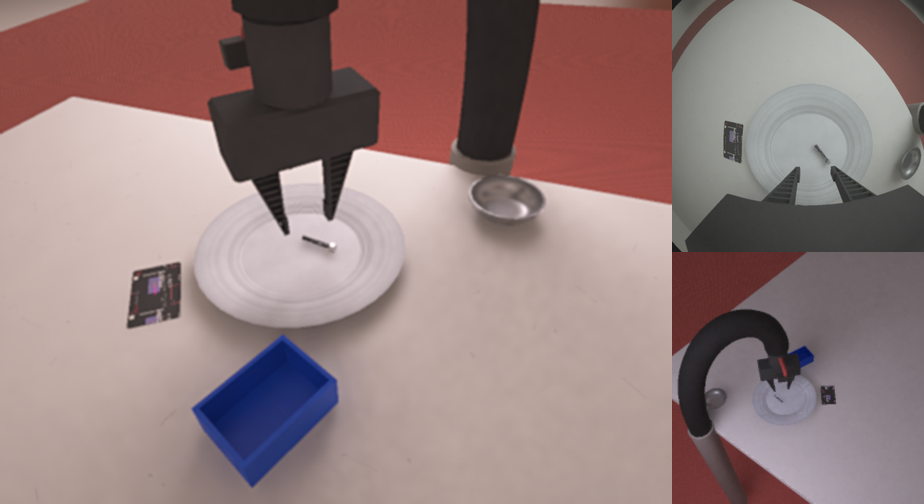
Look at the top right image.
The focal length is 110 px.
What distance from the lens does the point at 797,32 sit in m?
0.189

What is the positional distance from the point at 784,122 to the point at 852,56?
7.63 inches

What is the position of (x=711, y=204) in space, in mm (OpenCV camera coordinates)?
(-317, 274, 243)

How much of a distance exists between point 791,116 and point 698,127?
10.58 inches

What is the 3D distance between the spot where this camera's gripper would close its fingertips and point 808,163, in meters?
0.049

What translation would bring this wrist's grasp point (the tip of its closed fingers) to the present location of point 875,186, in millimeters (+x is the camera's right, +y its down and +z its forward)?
(158, 84, 43)

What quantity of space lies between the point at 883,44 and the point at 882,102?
5.106 ft

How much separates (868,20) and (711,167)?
2.162 metres

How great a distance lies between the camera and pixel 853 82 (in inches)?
7.34

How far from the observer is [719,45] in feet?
0.681

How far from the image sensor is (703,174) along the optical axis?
234 mm

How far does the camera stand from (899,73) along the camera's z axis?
887 mm

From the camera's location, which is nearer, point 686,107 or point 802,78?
point 802,78

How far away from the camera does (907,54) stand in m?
0.837

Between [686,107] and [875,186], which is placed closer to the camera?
[875,186]

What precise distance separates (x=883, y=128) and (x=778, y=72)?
0.242m

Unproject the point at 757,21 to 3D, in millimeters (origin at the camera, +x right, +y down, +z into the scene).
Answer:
(-119, -279, 195)

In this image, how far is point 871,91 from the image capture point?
184 millimetres

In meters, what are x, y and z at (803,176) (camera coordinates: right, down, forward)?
(0.010, 0.098, 0.201)

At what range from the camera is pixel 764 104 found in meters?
0.187

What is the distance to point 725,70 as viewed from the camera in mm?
208

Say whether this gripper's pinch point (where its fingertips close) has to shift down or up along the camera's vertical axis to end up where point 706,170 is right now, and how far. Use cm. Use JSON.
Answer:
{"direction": "down", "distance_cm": 6.2}

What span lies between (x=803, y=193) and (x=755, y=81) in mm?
244

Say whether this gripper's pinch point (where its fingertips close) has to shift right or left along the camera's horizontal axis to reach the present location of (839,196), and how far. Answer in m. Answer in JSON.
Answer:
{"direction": "right", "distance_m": 0.056}
